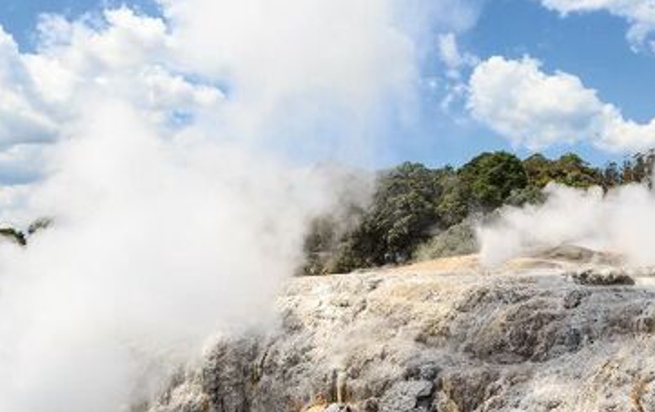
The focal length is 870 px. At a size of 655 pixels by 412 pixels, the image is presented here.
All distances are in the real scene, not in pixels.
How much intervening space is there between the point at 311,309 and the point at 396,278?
1835 mm

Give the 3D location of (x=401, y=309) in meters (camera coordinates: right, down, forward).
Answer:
(1.39, 1.92, 16.08)

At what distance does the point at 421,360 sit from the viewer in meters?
14.0

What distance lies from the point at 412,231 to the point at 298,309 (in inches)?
927

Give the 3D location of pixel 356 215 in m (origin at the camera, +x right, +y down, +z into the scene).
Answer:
(1.35, 0.42, 39.63)

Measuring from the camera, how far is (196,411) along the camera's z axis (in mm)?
16459

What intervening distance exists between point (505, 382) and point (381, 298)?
4672mm

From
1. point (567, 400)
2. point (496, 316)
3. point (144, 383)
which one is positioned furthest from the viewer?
point (144, 383)

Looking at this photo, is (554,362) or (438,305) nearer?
(554,362)

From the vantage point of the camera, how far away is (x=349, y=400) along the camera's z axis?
1467cm

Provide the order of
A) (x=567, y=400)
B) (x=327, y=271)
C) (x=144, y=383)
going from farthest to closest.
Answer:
(x=327, y=271), (x=144, y=383), (x=567, y=400)

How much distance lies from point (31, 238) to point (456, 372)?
11187 millimetres

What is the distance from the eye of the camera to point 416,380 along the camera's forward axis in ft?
44.0

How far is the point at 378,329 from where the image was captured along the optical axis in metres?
15.9

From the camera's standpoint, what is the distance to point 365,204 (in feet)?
131

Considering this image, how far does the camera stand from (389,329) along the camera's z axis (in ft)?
51.6

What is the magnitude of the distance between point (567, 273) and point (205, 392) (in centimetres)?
791

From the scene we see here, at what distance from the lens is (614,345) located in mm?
12283

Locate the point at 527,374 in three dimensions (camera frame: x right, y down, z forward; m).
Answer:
(2.89, 2.44, 12.43)

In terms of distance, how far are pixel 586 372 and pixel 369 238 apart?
28.5 metres

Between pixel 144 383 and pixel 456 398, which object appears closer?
pixel 456 398

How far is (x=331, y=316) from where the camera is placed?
16891 millimetres

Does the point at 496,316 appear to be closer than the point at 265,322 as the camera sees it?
Yes
